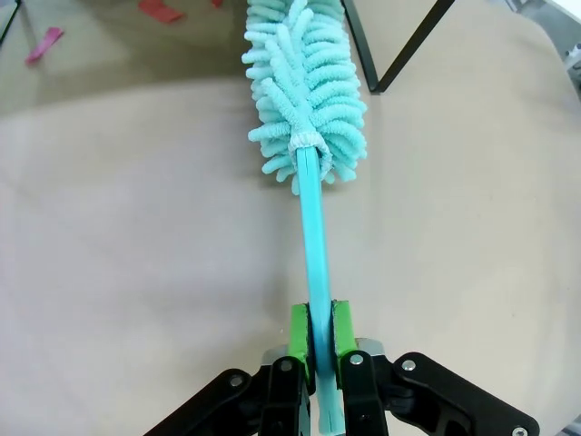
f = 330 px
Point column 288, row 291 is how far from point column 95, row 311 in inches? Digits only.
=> 5.4
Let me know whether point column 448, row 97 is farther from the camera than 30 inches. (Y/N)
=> N
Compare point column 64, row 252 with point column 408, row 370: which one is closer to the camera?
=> point column 408, row 370
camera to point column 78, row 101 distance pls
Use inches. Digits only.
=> 8.6
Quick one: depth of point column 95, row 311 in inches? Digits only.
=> 7.7
